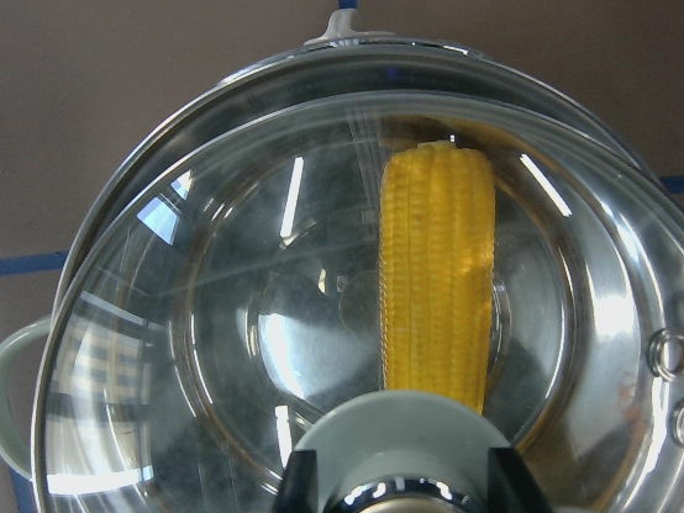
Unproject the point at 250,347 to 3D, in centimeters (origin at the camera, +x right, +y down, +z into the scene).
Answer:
(-4.5, 4.5, 28.4)

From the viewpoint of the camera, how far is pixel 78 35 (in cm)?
32.4

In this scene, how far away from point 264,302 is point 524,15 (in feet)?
0.68

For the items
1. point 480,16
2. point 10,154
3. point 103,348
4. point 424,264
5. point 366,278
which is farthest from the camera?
point 10,154

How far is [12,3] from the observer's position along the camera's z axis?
1.062 ft

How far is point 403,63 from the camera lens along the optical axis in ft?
0.62

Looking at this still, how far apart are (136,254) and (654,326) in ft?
0.65

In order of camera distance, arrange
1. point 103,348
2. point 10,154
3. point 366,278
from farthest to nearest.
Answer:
point 10,154
point 366,278
point 103,348

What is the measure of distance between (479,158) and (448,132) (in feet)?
0.06

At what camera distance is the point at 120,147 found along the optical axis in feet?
1.09

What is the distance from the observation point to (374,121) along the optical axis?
207mm

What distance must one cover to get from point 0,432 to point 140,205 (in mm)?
114

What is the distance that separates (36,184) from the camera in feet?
1.10

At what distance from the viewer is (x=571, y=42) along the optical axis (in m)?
0.31

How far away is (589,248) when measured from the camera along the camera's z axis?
0.23 meters

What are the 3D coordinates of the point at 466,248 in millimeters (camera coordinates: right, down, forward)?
(51, -3, 233)

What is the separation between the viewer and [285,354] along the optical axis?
29.1 centimetres

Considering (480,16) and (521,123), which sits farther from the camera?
(480,16)

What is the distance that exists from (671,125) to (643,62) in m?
0.04

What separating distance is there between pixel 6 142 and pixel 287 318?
197 mm

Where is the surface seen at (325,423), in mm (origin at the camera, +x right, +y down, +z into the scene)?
(-5, 46, 157)

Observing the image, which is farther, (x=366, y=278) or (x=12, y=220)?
(x=12, y=220)
